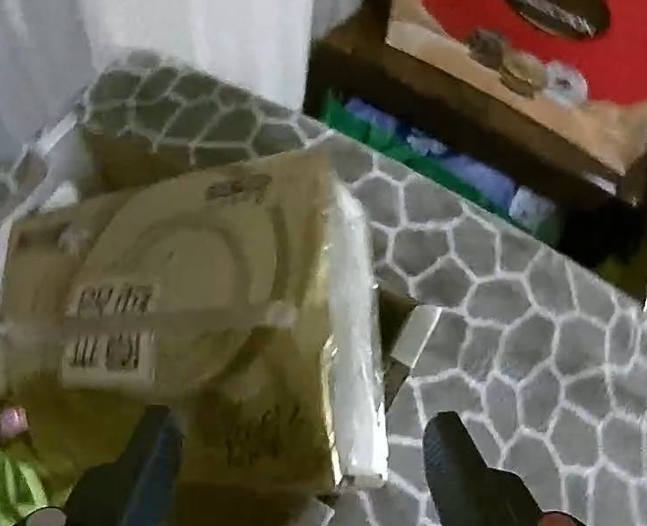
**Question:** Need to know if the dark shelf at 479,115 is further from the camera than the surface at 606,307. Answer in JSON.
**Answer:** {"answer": true}

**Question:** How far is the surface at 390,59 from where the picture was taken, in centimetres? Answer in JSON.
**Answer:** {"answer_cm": 56.4}

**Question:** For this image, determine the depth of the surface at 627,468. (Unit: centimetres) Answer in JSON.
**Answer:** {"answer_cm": 20.7}

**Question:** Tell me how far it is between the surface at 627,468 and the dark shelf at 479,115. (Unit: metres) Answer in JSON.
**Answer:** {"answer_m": 0.420}

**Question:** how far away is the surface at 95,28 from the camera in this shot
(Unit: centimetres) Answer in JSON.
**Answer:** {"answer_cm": 35.4}

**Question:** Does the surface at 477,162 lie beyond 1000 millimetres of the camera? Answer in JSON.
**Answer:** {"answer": false}

